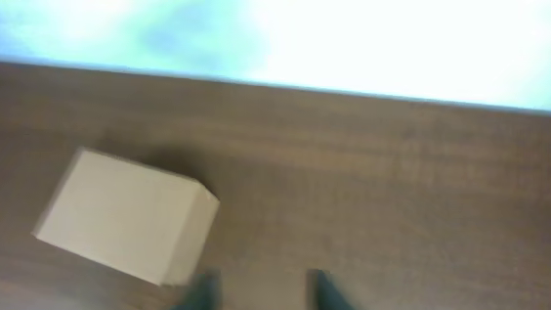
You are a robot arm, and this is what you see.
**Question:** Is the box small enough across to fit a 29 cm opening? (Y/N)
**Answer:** Y

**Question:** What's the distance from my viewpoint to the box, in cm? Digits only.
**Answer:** 42.2

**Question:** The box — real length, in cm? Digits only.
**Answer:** 22.5

